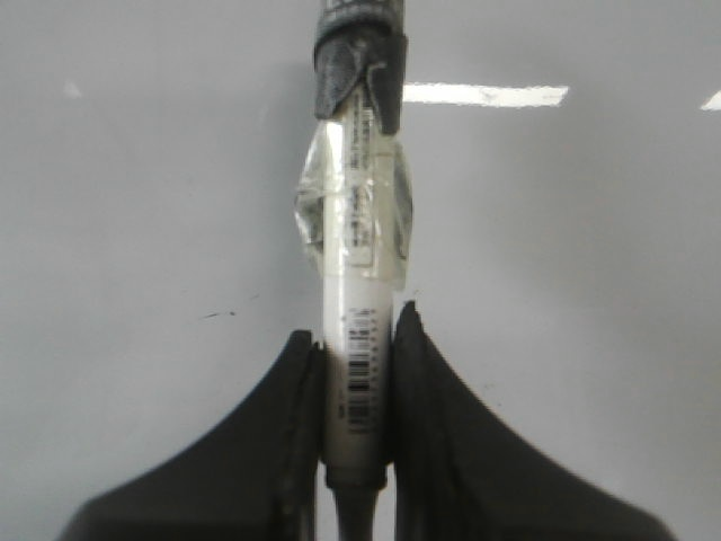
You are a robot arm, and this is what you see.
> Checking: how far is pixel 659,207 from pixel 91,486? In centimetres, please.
About 20.6 cm.
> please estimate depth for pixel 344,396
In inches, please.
Pixel 344,396 sits about 4.2 in away.
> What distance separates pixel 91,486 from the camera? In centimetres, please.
About 18.6 cm from the camera.
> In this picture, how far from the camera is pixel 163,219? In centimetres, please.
Pixel 163,219 sits about 17.1 cm away.
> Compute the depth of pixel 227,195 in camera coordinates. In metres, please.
Depth: 0.171 m.
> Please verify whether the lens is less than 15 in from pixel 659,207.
Yes.
